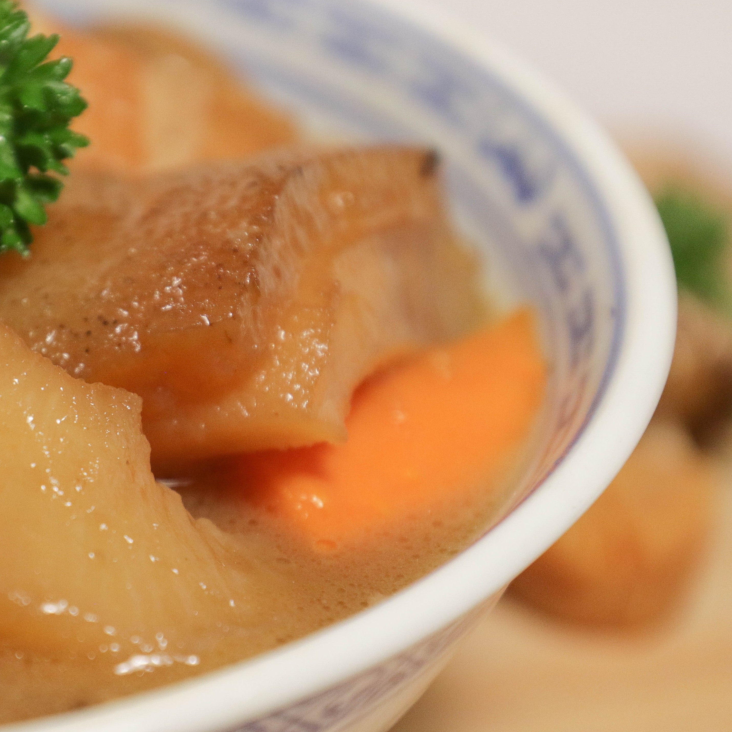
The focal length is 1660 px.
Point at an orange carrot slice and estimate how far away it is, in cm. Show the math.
Pixel: (411, 443)
Opposite edges: (284, 515), (543, 363)
Size in the image = √((543 − 284)² + (515 − 363)²) = 300 px
Actual size ≈ 2.7 cm
Distance from the camera = focal length × actual size ÷ size in the image = 1660 × 2.7 ÷ 300 = 14.9 cm
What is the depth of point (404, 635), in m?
0.110
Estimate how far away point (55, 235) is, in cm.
14.2
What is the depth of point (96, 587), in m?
0.120
